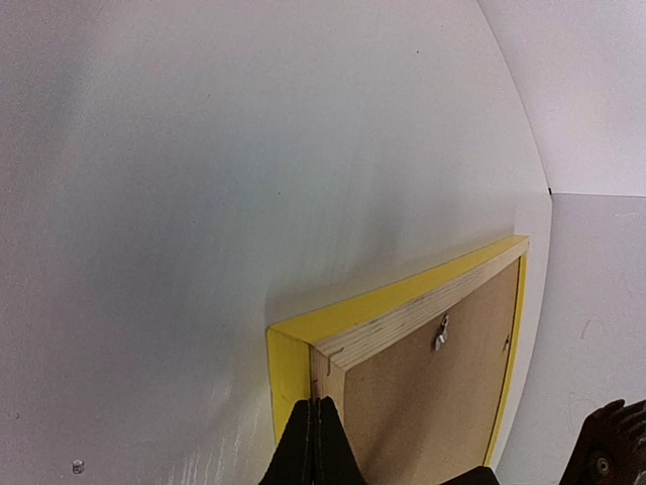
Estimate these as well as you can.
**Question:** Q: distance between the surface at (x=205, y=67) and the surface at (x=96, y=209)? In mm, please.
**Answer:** Close to 47 mm.

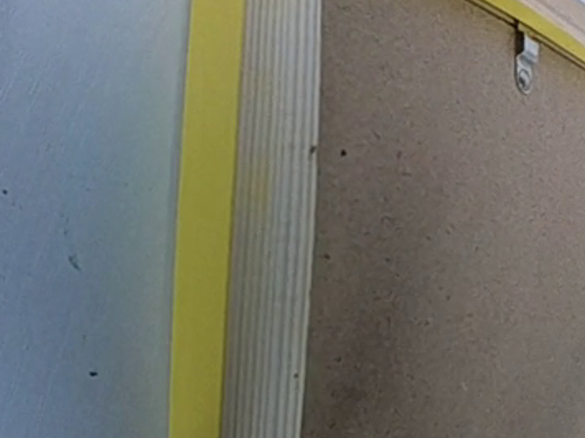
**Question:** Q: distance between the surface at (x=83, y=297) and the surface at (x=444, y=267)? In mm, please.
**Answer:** Close to 78 mm.

